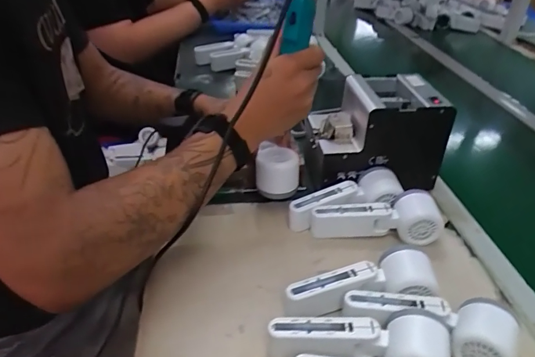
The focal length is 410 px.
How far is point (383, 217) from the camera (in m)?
0.521
